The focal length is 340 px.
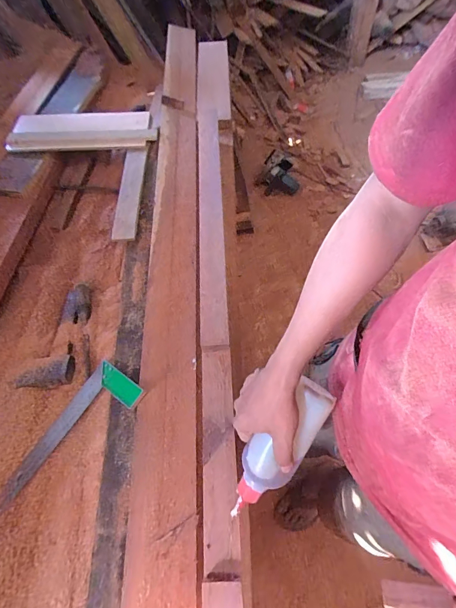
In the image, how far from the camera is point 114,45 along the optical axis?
1.25 meters

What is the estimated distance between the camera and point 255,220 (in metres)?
1.62

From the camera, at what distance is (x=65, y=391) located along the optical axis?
654mm

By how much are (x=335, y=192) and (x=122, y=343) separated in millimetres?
1463

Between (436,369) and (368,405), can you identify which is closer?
(436,369)

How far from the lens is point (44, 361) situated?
0.67m

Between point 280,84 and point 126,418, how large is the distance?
7.377 feet

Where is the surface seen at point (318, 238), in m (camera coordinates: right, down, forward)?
(0.434, -0.311, 1.619)

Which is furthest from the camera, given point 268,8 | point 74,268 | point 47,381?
point 268,8

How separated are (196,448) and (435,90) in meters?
0.57

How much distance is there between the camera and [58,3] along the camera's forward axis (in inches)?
42.19

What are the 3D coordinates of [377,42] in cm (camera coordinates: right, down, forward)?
(98.8, -172.8, 223.7)

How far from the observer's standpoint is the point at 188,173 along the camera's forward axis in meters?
0.90

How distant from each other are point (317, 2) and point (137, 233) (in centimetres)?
236.0

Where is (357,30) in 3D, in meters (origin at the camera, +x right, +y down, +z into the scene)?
(0.828, -1.747, 2.162)

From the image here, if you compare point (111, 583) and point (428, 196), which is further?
point (111, 583)

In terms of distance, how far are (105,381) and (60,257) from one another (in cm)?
38.7

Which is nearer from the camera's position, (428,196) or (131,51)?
(428,196)

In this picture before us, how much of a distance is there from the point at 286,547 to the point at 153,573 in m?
0.71

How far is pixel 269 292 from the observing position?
4.925 ft

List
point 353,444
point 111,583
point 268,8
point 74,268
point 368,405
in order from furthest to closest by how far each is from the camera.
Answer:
1. point 268,8
2. point 74,268
3. point 111,583
4. point 353,444
5. point 368,405

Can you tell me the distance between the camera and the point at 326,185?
1.76 m

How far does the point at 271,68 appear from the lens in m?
2.11
